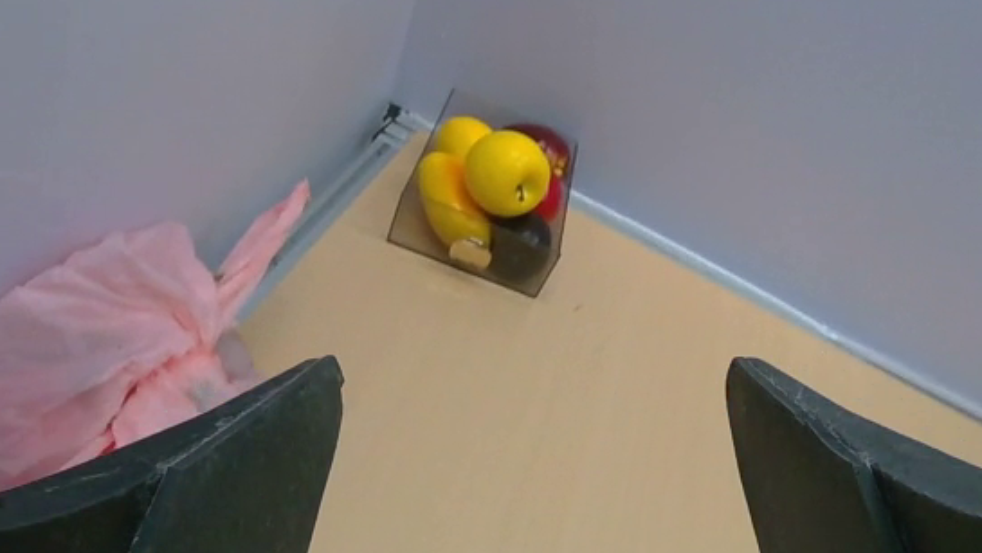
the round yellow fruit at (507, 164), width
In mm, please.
roughly 81 mm
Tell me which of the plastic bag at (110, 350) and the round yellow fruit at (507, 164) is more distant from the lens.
The round yellow fruit, it's more distant.
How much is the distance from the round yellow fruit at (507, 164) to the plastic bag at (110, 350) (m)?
Just about 0.375 m.
